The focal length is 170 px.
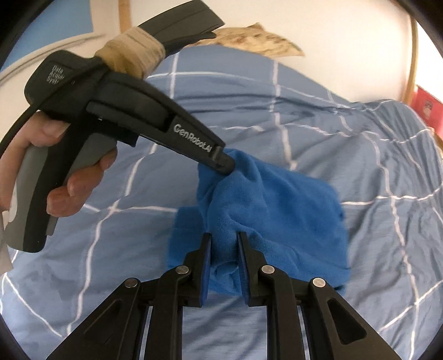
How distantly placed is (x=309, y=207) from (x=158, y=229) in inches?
8.52

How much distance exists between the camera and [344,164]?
0.987ft

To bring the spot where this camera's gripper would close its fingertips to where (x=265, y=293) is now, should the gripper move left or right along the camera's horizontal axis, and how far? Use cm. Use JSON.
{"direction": "right", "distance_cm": 1.9}

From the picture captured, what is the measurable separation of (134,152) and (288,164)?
1.159 ft

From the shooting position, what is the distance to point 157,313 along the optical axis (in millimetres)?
50

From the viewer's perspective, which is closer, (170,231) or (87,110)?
(87,110)

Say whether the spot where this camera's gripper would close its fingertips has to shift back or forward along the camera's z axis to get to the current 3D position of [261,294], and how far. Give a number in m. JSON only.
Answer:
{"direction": "back", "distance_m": 0.062}

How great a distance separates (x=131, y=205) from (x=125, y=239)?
0.216 ft

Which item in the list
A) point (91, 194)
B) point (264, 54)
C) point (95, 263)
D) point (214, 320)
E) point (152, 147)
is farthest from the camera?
point (264, 54)

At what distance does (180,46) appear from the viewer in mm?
70

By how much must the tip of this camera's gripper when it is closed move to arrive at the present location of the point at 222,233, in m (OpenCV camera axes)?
(-0.001, -0.003, -0.001)

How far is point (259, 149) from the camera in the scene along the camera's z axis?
1.177 feet

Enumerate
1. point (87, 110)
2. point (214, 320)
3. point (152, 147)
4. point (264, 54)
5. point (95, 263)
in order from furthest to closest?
point (264, 54), point (152, 147), point (95, 263), point (214, 320), point (87, 110)

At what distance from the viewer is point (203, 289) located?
0.238ft

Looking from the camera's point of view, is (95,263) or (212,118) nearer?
(95,263)

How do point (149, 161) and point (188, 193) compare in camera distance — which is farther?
point (149, 161)

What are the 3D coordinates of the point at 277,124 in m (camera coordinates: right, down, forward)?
(0.153, -0.180, 0.432)

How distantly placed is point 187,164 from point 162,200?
93 millimetres

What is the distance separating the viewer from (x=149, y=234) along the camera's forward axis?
0.244 metres

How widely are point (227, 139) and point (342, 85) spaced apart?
874mm

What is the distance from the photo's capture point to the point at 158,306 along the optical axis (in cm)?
5.4

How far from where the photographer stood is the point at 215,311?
0.184 m

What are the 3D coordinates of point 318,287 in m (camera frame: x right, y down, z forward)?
(0.045, 0.045, 0.061)

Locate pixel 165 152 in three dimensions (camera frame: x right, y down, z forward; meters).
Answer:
(-0.131, -0.087, 0.370)

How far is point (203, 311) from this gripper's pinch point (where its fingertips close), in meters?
0.139

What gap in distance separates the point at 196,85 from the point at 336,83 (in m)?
0.809

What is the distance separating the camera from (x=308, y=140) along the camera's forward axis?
38.7cm
